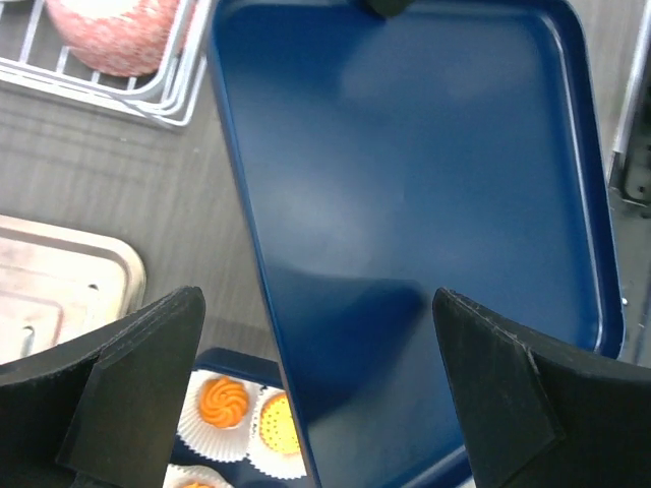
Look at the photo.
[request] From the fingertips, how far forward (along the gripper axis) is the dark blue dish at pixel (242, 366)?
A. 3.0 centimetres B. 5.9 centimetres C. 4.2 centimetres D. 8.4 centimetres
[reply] C.
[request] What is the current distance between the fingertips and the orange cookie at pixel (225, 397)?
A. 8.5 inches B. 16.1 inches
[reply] A.
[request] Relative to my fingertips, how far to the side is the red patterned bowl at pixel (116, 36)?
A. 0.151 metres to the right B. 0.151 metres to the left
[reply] B.
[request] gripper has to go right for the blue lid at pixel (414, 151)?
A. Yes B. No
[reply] A.
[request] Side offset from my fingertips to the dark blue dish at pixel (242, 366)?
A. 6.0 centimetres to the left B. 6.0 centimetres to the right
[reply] A.
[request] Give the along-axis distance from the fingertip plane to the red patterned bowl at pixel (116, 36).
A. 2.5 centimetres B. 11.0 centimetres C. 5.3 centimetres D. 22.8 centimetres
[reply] D.
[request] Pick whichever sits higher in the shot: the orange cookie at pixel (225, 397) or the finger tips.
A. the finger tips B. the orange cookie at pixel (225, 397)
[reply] A.
